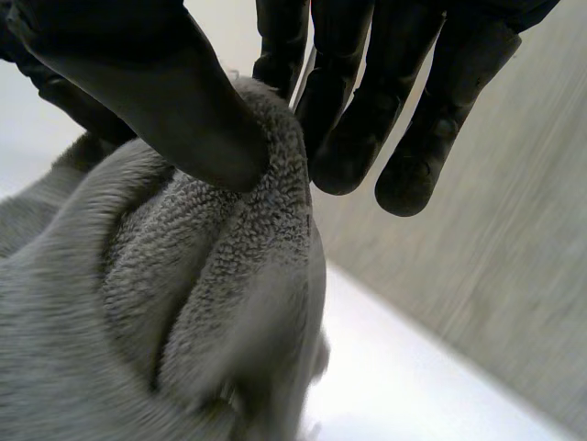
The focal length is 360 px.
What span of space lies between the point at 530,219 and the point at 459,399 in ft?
0.980

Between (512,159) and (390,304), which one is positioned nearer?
(512,159)

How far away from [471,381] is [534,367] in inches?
3.80

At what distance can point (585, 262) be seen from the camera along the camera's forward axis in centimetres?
52.0

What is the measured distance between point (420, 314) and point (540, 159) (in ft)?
1.114

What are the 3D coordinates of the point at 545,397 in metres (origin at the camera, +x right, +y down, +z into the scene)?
(0.392, 0.276, 0.550)

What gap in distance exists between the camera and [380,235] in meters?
0.764

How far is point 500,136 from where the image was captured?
0.604 m

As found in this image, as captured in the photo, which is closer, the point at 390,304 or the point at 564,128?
the point at 564,128

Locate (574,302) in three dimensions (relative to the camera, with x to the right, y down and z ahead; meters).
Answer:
(0.420, 0.126, 0.528)

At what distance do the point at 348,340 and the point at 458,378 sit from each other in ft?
0.604

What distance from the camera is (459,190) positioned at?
0.649 metres

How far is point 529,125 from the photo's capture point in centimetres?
57.4

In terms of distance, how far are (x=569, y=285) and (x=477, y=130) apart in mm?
284

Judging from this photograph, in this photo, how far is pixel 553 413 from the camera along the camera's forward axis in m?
0.542

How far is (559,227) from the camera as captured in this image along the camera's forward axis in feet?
1.782

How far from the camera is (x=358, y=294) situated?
0.745 m

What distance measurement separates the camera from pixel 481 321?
0.618 metres

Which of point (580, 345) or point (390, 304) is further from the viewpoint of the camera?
point (390, 304)

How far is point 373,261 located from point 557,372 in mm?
352

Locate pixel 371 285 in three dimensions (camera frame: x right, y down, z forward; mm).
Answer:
(175, 145, 773)
